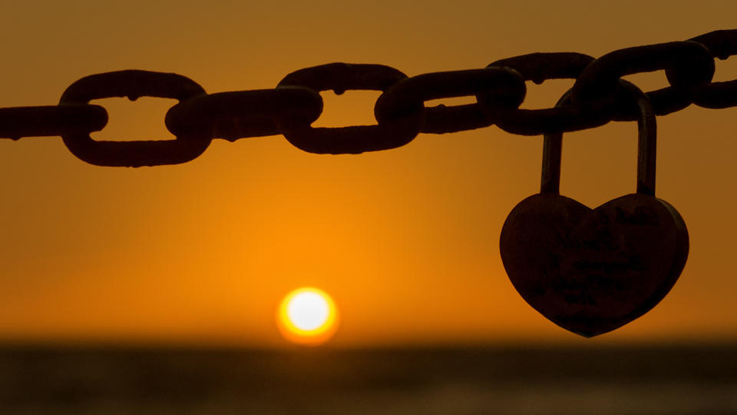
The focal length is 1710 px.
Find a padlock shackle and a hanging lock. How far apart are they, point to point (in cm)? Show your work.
Padlock shackle: pixel (642, 146), depth ~ 45.2 cm
Hanging lock: pixel (594, 244), depth ~ 45.3 cm
Difference in the image plane ~ 2.9 cm
Depth difference = 45.3 - 45.2 = 0.1 cm
Total distance = sqrt(difference in the image plane**2 + depth difference**2) = sqrt(2.9**2 + 0.1**2) = 2.9 cm
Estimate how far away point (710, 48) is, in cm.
44.0
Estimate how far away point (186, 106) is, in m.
0.439
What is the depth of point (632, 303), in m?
0.442
